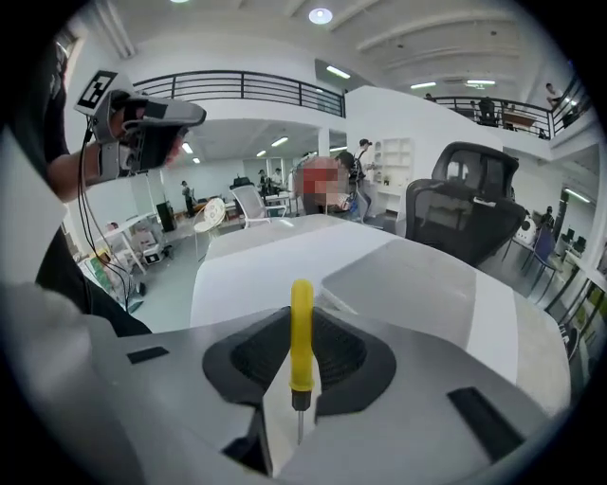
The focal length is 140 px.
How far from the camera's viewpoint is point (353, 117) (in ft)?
10.911

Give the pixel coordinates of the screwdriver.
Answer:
[301,332]

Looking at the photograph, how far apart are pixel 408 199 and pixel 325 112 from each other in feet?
14.717

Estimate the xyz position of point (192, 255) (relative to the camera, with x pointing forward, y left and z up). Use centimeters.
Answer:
(231.0, 209.5, -28.8)

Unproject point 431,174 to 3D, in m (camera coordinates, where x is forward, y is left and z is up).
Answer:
(2.315, -2.739, 1.403)

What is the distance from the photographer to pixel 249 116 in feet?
8.079

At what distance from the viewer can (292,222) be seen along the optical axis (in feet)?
2.428

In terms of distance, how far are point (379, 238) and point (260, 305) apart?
19.18 inches

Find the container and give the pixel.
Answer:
(407,276)

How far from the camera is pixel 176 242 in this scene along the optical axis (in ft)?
9.312

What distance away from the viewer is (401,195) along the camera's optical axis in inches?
109.33

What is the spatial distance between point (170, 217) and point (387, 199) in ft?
21.261

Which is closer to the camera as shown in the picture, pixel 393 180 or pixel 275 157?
pixel 393 180

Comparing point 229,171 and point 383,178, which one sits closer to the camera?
point 383,178

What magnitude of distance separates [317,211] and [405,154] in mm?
2758

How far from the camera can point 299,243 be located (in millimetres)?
504

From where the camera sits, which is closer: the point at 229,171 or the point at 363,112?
the point at 363,112

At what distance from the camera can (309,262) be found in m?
0.398

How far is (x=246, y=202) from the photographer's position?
152.8 cm
